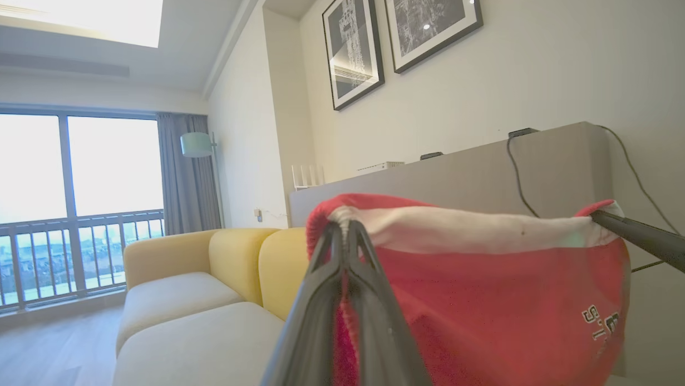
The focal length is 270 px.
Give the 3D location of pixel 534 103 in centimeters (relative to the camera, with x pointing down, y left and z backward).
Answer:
(-29.5, -63.5, -89.5)

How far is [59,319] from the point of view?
7.835 ft

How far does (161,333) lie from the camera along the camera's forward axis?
0.990 metres

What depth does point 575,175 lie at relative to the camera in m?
0.603

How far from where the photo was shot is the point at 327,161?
1872mm

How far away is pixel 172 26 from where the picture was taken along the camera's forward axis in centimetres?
230.1

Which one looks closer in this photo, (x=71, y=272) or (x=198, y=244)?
(x=198, y=244)

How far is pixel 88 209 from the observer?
9.385 feet

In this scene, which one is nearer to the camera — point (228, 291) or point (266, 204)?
point (228, 291)

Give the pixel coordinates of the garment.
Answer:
(486, 304)

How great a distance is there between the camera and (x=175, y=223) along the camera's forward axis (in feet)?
10.189

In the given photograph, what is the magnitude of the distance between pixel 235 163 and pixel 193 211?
1.063 metres

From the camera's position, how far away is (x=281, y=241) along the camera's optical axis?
1.252m

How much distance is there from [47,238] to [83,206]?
44.2 cm

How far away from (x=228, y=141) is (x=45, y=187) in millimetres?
2000

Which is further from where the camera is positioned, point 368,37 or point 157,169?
point 157,169

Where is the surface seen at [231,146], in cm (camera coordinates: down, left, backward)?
(-45.4, 108.4, -268.8)

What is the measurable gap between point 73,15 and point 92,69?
0.891m
